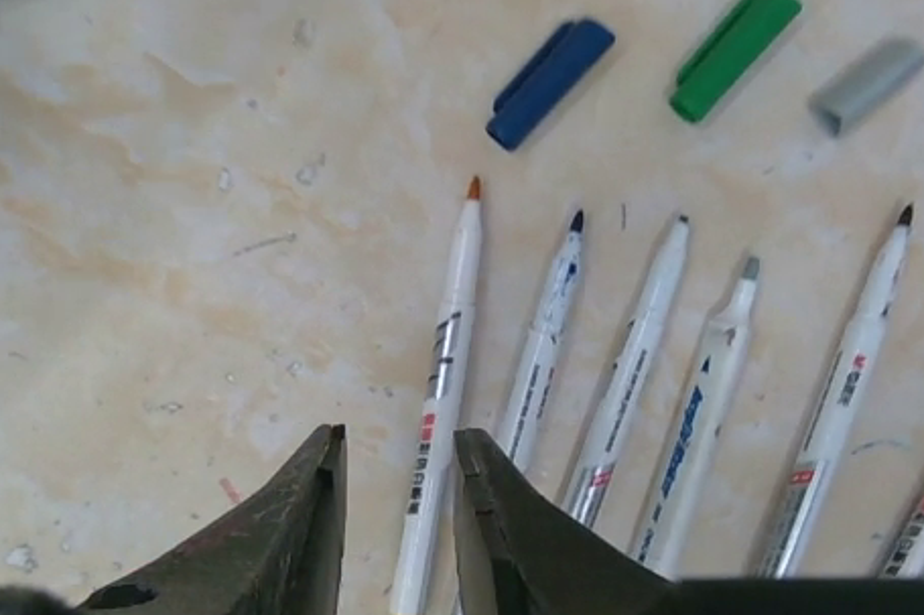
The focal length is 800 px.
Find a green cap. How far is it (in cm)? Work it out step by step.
Pixel: (736, 53)
Edges: (711, 33), (750, 68)
Apparent size = √((750 − 711)² + (68 − 33)²) = 52 px
True size ≈ 1.5 cm
Depth = focal length × true size / apparent size = 800 × 1.5 / 52 = 23.1 cm
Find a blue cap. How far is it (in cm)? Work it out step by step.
Pixel: (551, 84)
Edges: (492, 137), (597, 23)
Apparent size = √((597 − 492)² + (137 − 23)²) = 155 px
True size ≈ 4.1 cm
Depth = focal length × true size / apparent size = 800 × 4.1 / 155 = 21.2 cm
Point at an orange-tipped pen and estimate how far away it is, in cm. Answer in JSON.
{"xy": [443, 386], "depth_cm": 22.7}
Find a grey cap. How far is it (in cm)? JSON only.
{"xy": [868, 84], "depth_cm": 21.8}
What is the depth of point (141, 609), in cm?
6.8
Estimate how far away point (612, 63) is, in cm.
22.7
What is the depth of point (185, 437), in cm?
23.6
